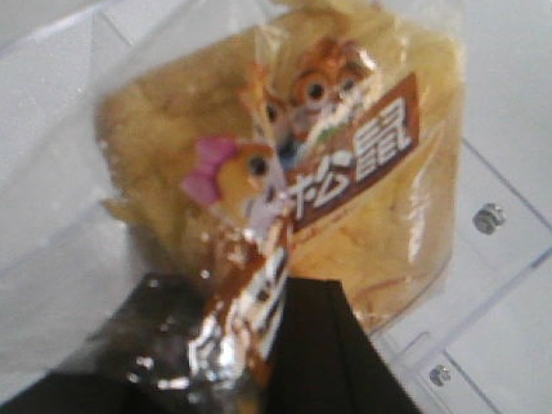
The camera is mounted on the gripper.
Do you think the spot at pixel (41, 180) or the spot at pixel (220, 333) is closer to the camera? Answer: the spot at pixel (220, 333)
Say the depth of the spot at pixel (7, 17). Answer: about 328 mm
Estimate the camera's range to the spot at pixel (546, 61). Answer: about 385 mm
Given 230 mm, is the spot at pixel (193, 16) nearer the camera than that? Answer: no
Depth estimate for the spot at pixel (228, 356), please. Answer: about 88 mm
